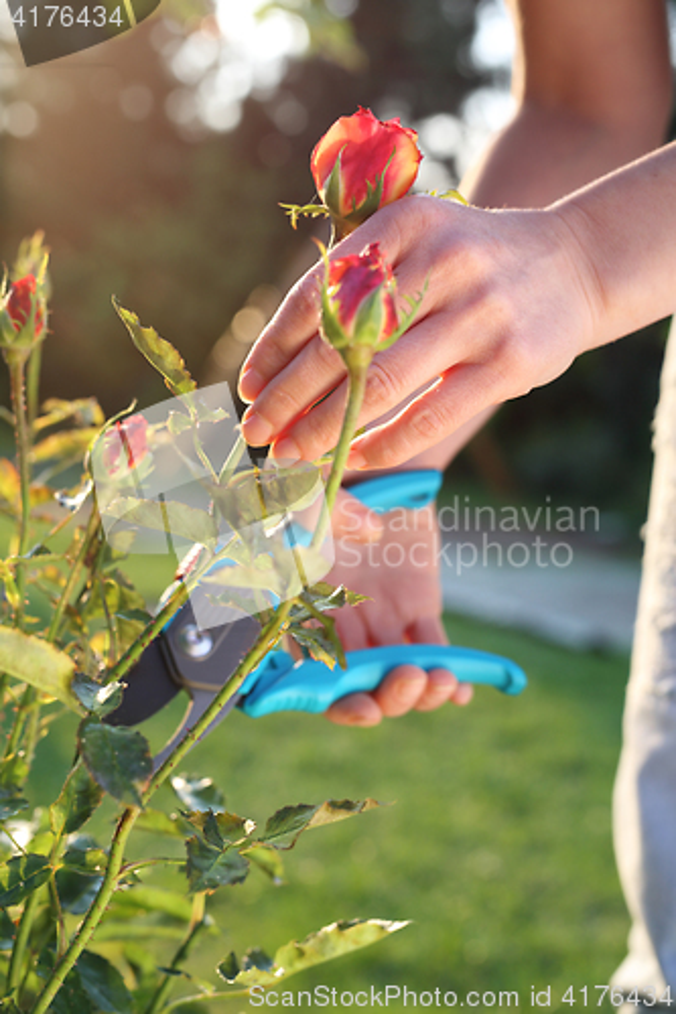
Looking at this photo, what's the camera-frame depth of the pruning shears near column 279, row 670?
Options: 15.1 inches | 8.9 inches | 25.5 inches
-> 25.5 inches
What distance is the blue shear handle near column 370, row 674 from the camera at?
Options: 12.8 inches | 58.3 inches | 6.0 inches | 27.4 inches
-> 27.4 inches
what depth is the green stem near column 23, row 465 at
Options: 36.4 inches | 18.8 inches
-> 18.8 inches
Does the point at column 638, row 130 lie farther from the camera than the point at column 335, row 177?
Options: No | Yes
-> Yes
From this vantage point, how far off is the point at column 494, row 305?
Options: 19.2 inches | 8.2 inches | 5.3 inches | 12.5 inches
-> 19.2 inches
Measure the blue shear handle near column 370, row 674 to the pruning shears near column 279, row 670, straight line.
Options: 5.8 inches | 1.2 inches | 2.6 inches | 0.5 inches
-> 2.6 inches
